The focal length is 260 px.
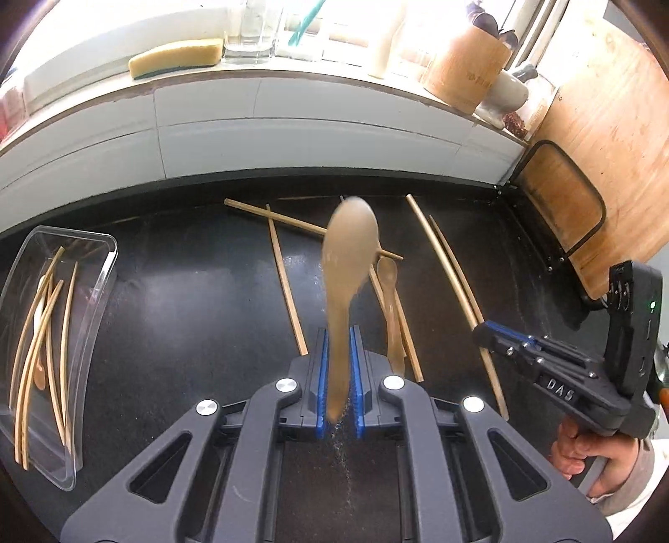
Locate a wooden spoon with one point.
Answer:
(349, 251)

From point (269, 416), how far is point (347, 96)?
0.31m

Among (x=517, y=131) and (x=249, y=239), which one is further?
(x=517, y=131)

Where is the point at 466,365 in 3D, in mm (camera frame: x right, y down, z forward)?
(163, 117, 272)

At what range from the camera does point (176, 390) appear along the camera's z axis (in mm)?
181

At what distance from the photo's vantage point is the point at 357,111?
0.27 m

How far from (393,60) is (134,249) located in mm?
440

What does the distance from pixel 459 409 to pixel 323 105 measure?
0.995 feet

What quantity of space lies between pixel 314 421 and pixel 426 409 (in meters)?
0.03

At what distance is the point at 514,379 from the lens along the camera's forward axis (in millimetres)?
276

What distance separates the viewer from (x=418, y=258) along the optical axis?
344 mm

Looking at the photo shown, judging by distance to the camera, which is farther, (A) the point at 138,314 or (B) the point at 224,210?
(B) the point at 224,210

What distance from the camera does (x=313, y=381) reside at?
3.23 inches

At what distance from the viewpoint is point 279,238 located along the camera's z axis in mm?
299

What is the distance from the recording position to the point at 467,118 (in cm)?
31.3

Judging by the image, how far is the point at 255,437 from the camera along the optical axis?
0.05 meters

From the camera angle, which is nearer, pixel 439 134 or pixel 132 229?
pixel 132 229

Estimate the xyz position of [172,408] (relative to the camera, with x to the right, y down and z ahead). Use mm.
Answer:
(-143, 122, 171)
